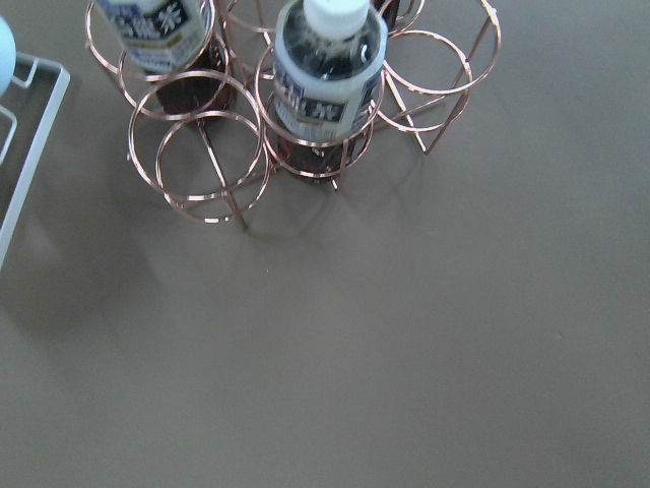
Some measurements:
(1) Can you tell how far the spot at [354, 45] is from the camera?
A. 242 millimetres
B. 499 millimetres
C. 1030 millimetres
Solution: A.
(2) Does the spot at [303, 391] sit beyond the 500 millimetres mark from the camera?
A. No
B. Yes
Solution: A.
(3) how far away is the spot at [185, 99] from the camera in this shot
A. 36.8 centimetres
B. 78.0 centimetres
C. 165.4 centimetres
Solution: A.
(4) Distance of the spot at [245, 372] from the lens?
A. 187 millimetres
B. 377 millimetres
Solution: B.
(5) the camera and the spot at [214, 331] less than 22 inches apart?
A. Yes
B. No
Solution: A.
